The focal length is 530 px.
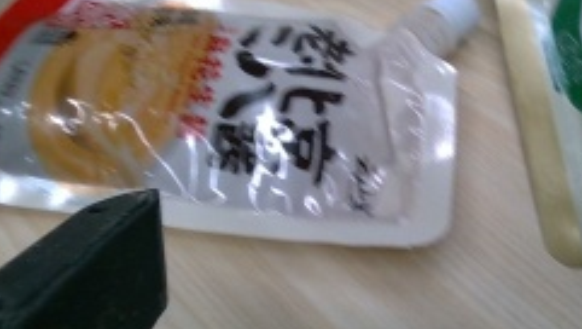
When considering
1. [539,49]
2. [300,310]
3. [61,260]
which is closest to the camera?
[61,260]

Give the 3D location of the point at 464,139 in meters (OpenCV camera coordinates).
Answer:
(0.054, -0.008, 0.158)

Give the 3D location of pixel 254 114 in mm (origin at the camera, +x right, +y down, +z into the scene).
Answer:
(-10, -14, 153)

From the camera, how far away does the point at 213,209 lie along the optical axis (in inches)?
5.82

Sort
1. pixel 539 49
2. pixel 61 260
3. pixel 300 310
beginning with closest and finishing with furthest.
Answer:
pixel 61 260
pixel 300 310
pixel 539 49

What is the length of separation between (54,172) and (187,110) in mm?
41

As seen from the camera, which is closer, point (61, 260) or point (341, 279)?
point (61, 260)

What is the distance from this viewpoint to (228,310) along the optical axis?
5.53 inches

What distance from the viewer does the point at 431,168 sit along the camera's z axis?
0.142 meters

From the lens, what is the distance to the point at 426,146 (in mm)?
146

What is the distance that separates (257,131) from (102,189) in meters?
0.047

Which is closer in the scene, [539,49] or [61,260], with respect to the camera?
[61,260]

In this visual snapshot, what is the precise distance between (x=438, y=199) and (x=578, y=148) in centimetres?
4.7

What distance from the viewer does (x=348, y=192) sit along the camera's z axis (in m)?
0.142

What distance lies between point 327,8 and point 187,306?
0.117 metres

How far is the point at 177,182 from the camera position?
15.1cm

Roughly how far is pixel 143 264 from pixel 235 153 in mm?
71

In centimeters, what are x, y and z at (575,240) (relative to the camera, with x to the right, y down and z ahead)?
(7.7, 2.1, 13.3)

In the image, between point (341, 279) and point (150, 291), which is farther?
point (341, 279)

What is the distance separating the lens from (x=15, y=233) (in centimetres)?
16.2

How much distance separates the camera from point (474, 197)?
147mm

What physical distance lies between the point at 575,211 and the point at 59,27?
17.0 cm

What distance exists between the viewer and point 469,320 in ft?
0.423
